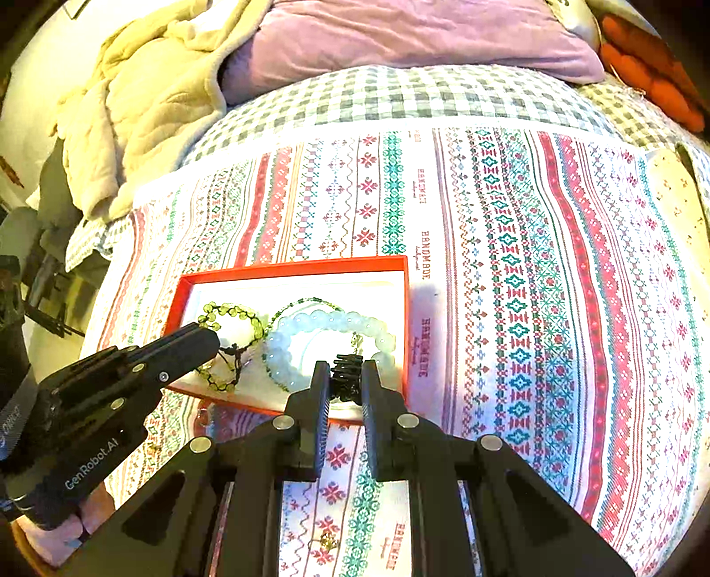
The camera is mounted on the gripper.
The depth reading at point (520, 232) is 197 mm.
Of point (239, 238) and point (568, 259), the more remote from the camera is point (239, 238).
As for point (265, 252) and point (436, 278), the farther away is point (265, 252).
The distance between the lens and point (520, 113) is 233 mm.
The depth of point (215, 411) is 212 mm.
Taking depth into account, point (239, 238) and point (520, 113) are 381 mm apart.
